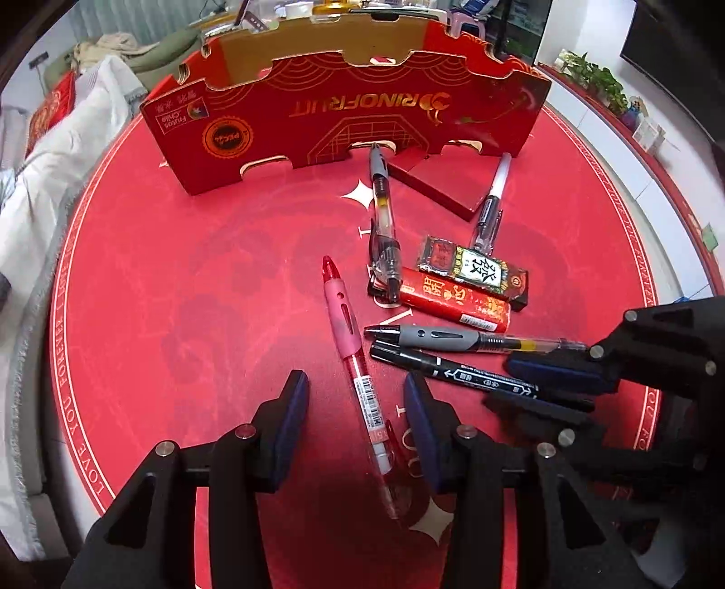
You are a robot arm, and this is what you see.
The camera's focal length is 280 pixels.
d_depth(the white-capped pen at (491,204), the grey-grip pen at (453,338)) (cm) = 3.4
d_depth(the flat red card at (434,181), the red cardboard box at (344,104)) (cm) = 2.6
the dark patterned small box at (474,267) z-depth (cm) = 13.8
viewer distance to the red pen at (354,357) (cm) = 12.5
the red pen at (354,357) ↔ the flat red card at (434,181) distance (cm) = 12.4
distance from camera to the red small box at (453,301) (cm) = 13.1
